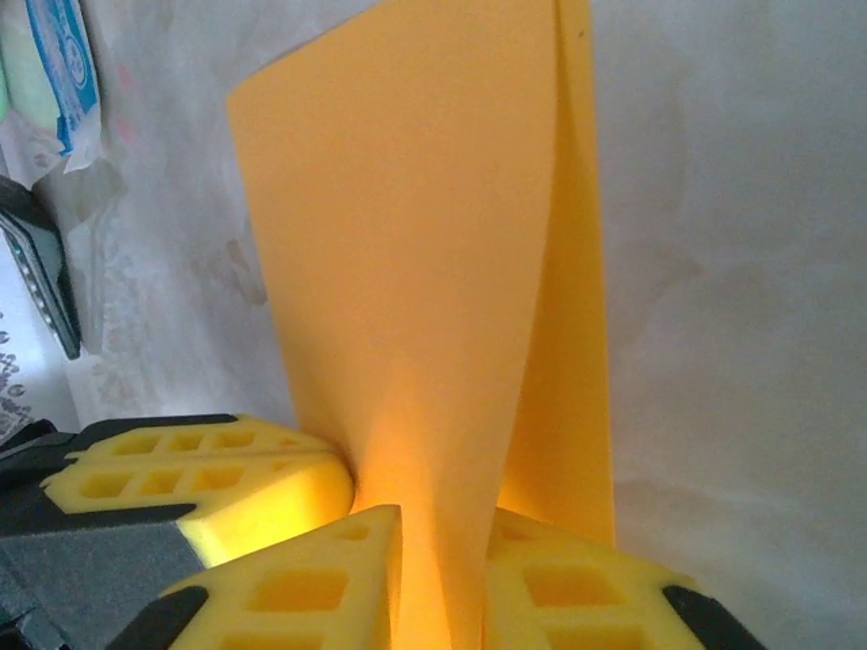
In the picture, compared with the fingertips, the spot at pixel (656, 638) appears lower.
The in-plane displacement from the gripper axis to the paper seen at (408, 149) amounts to 5 mm left and 61 mm up.
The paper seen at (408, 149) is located 67 mm from the end effector's fingertips.
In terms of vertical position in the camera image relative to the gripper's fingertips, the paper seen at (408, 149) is further up.
